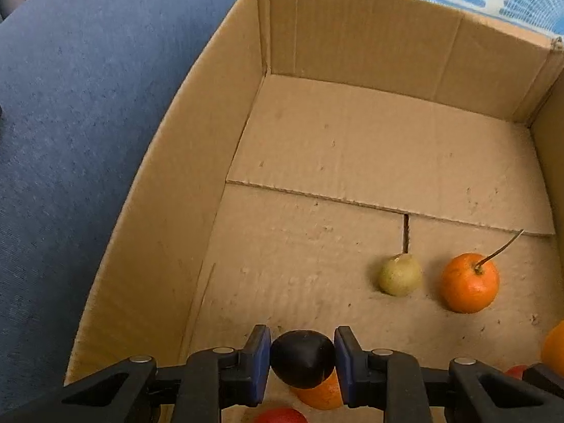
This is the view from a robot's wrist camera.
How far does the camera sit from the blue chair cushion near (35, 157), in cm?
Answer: 14.8 centimeters
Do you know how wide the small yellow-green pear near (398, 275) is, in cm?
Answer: 3.0 centimeters
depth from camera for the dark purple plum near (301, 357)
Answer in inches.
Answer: 5.1 inches
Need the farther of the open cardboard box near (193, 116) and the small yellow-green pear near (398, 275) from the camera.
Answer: the small yellow-green pear
